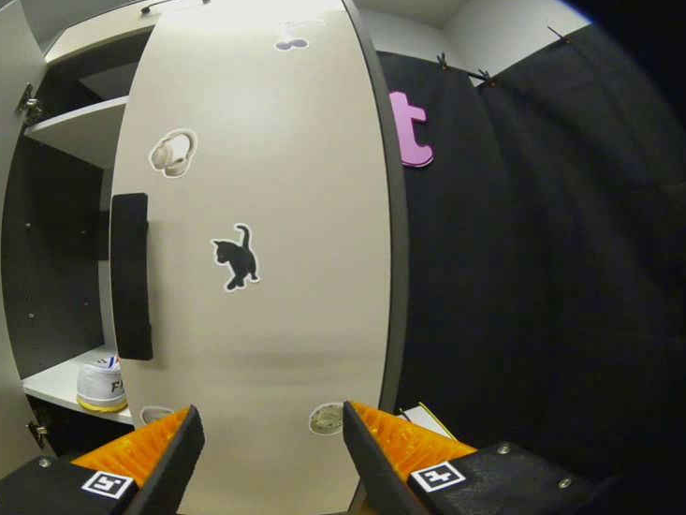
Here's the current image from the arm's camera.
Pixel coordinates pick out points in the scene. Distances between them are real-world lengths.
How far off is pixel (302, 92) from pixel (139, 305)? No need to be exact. I'd say 10 inches.
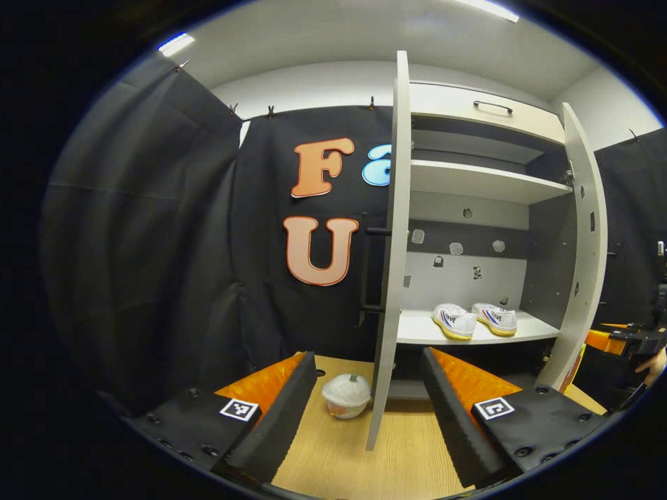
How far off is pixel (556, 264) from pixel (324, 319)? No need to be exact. I'd say 37 inches.
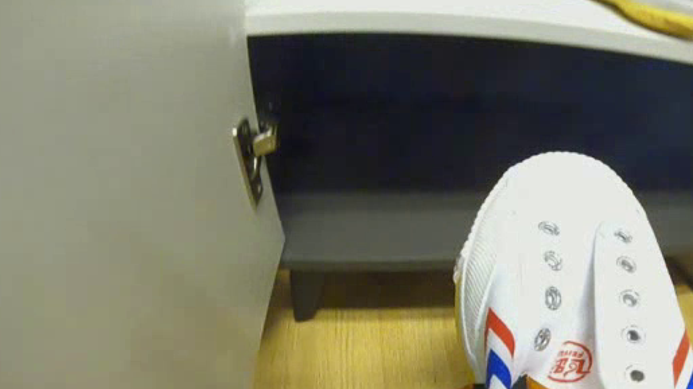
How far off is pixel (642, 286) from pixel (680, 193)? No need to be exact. I'd say 13 inches.
